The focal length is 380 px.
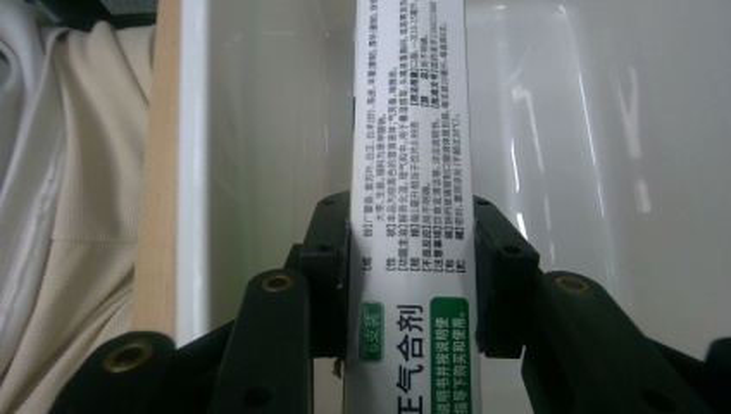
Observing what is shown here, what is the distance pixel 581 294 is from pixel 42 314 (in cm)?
30.3

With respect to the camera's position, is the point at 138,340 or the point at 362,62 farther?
the point at 362,62

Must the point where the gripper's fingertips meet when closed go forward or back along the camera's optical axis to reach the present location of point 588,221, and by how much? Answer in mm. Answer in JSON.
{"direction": "forward", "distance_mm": 92}

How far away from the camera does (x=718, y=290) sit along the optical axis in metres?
0.194

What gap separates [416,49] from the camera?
0.312ft

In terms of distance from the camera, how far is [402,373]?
0.257ft

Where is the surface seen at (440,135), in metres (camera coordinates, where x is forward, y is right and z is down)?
(0.090, 0.018, -0.017)

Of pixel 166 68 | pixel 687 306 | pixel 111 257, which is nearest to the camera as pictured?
pixel 687 306

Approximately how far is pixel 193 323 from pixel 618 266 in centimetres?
20.8

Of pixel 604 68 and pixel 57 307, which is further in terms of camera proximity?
pixel 57 307

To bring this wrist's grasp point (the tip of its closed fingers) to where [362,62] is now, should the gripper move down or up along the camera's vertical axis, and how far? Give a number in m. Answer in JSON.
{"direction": "up", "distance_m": 0.043}

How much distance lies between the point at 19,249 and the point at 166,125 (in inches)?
4.97

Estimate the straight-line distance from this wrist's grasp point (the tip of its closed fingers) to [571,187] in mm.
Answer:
143

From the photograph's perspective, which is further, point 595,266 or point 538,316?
point 595,266

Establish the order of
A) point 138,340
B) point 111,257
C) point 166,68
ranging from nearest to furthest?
point 138,340
point 166,68
point 111,257

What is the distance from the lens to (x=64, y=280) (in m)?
0.243

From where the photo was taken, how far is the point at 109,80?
0.289 metres

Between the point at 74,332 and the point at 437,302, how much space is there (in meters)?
0.285

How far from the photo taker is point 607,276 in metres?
0.199

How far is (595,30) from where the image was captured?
21.9 centimetres

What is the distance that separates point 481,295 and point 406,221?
2.3cm

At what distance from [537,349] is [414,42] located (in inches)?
2.99

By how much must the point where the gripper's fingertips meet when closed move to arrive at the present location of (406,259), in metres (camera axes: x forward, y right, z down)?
(-0.029, 0.000, 0.005)

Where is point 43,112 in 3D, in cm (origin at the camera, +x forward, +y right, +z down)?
(26.1, -22.5, -6.6)

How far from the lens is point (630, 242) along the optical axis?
20.1cm

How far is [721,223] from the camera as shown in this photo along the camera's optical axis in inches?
7.81

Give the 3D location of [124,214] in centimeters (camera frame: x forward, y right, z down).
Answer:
(27.5, -17.7, 0.6)
